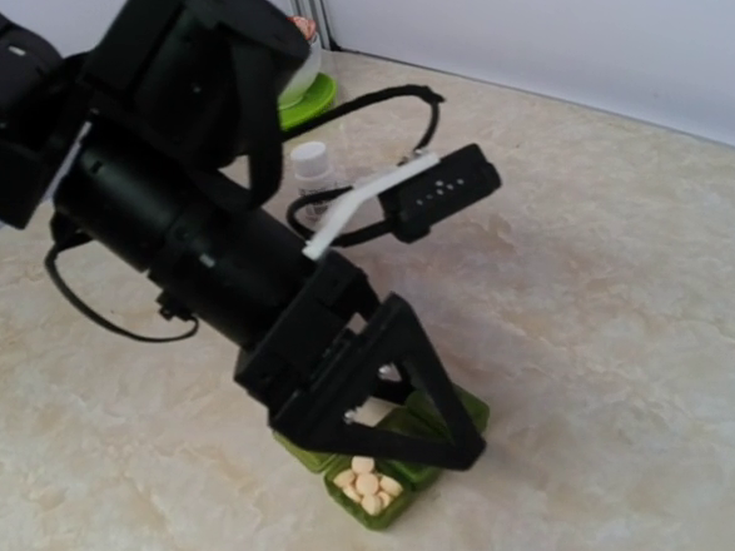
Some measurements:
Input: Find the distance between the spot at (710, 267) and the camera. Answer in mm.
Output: Roughly 405 millimetres.
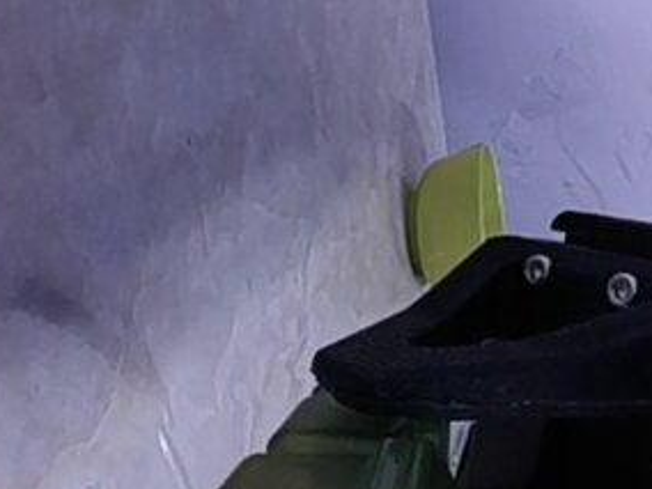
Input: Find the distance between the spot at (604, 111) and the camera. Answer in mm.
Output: Roughly 704 millimetres.
